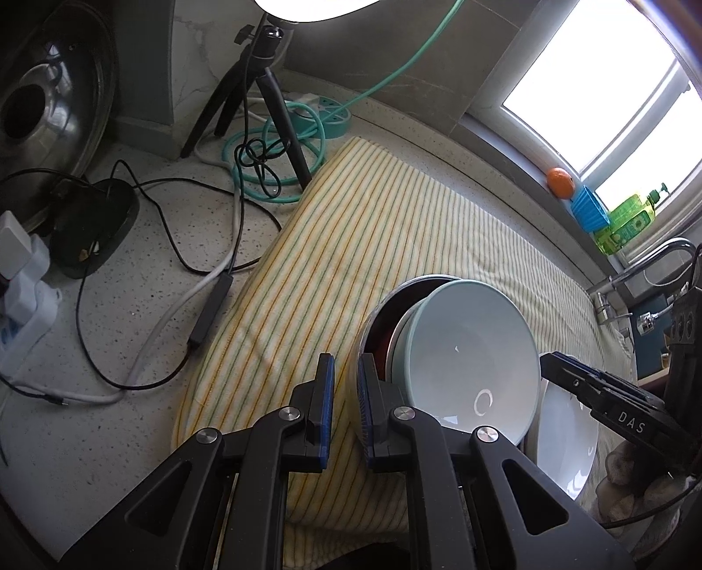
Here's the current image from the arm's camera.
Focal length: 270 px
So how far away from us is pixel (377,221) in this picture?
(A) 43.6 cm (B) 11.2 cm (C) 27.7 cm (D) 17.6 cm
C

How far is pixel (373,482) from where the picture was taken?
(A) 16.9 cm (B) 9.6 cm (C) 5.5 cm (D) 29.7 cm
A

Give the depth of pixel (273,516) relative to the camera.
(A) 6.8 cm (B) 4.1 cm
B

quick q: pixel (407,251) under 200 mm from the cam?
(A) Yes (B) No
B

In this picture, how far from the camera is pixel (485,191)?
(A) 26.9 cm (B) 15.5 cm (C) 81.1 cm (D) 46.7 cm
D

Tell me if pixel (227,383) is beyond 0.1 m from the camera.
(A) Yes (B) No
A

